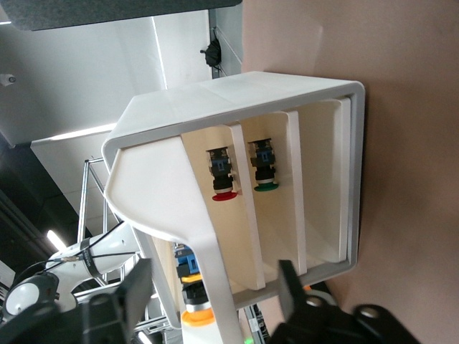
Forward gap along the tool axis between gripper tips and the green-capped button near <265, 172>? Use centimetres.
26.5 cm
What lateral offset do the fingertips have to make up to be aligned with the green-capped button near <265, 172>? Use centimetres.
6.1 cm to the right
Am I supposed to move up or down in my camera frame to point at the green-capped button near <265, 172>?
up
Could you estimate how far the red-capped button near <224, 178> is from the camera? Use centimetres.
41.6 cm
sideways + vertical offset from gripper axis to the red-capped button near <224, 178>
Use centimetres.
0.1 cm to the left and 3.4 cm up
